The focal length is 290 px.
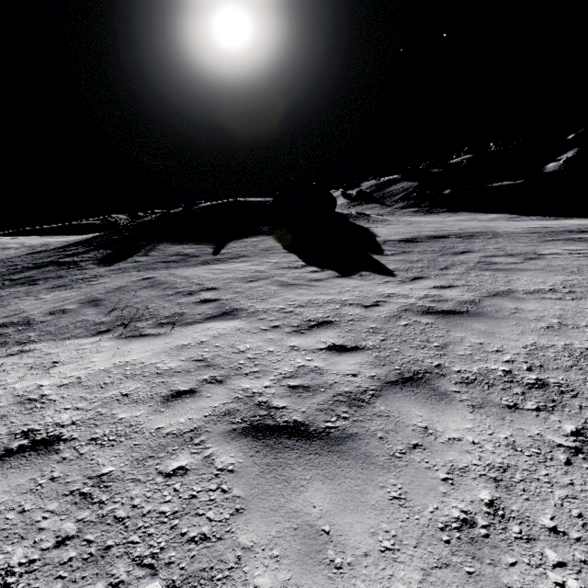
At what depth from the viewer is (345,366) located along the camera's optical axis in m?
3.99

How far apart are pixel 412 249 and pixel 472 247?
87.3 inches

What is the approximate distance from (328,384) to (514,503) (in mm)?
1919

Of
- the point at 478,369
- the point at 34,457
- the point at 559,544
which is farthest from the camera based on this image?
the point at 478,369

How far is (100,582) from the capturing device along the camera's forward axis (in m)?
1.72

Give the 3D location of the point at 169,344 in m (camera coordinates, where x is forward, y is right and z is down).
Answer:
(4.90, -2.08, 0.83)

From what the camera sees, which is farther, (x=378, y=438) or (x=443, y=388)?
(x=443, y=388)

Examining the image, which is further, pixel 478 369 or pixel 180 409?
pixel 478 369

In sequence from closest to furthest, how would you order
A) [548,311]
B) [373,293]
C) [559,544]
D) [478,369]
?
[559,544] → [478,369] → [548,311] → [373,293]

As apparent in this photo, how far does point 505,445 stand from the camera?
2.58m

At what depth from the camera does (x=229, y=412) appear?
3111 millimetres

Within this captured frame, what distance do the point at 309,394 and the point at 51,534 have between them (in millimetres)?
2334

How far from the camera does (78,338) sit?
6262 mm

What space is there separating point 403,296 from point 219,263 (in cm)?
871

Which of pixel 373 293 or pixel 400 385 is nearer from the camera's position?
pixel 400 385

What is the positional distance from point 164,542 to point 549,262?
10776 millimetres

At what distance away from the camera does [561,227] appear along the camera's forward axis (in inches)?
659

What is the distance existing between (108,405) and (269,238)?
15.4 m

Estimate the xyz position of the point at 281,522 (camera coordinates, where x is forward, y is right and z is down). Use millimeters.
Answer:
(2021, -85, 1570)

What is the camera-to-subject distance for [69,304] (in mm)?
8594

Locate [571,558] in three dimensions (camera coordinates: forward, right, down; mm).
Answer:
(1738, 1643, 1562)

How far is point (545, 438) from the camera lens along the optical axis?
2.62 meters

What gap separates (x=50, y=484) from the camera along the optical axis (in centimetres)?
234
